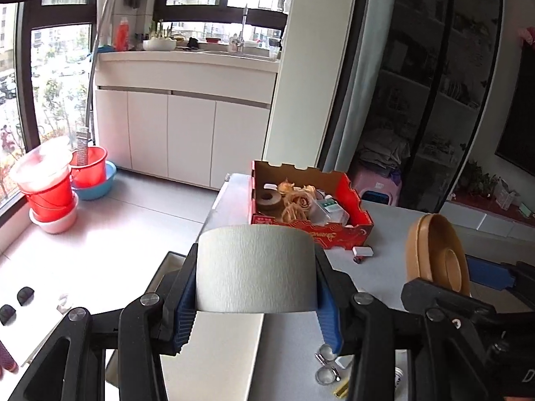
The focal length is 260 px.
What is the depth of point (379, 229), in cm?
68.2
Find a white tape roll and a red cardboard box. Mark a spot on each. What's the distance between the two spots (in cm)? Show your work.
White tape roll: pixel (251, 268), depth ≈ 8.1 cm
Red cardboard box: pixel (334, 184), depth ≈ 76.3 cm
Difference in the image plane ≈ 24.7 cm
Depth difference = 76.3 − 8.1 = 68.2 cm
Total distance = √(difference in the image plane² + depth difference²) = √(24.7² + 68.2²) = 72.5 cm
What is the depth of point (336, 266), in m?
0.55
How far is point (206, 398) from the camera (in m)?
0.27
